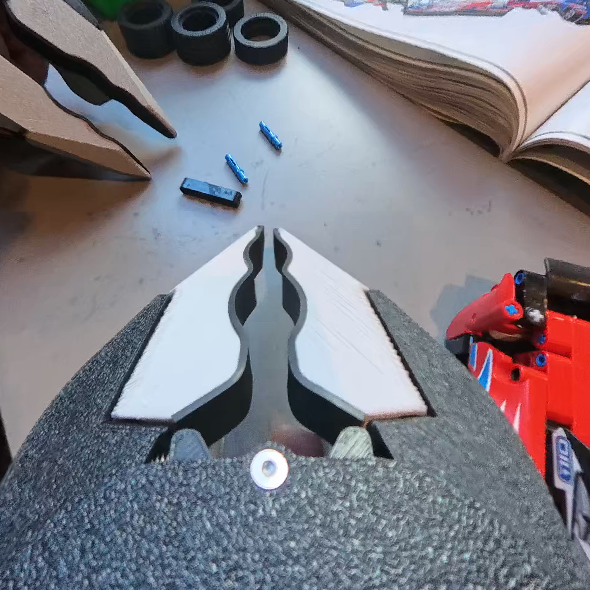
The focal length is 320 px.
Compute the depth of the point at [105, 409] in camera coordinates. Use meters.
0.064 m
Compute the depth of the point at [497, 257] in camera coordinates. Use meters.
0.187 m
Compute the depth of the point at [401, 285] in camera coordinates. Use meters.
0.180 m
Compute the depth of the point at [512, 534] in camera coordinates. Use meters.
0.051 m
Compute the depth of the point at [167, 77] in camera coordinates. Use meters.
0.225 m
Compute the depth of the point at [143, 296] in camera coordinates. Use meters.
0.173 m
